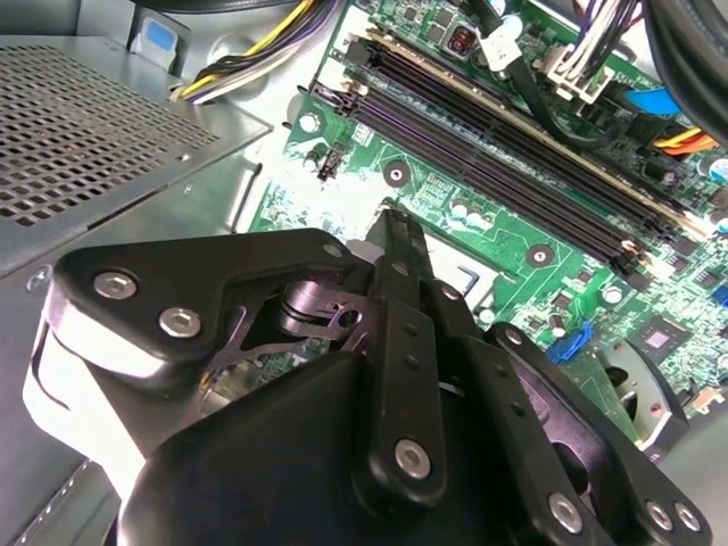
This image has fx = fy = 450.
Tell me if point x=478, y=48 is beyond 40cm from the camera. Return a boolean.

False

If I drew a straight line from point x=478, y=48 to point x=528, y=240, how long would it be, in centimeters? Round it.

8cm

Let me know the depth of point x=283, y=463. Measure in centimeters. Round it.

6cm

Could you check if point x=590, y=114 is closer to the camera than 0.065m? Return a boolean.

False

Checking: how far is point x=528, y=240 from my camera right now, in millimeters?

202mm

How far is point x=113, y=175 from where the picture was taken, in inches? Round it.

5in

